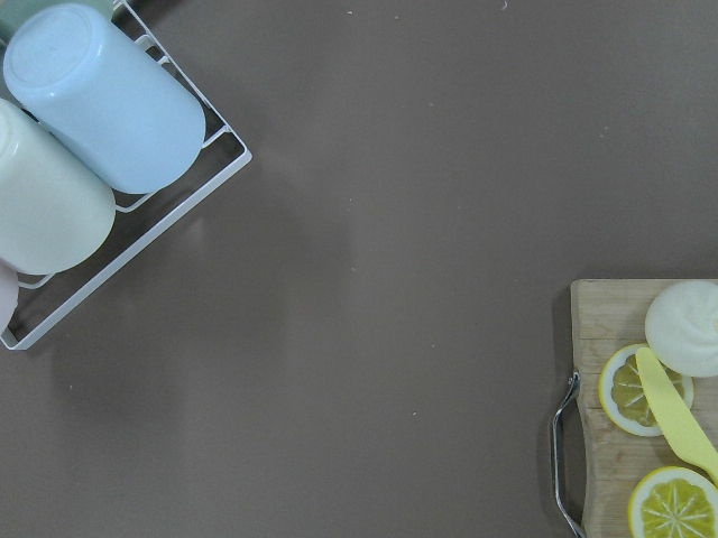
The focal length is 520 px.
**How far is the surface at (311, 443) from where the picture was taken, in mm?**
359 millimeters

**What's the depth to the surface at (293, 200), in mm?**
387 millimeters

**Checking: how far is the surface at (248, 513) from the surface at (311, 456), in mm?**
57 millimeters

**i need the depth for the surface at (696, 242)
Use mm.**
361 millimeters

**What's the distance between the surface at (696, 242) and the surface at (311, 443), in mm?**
301 millimeters

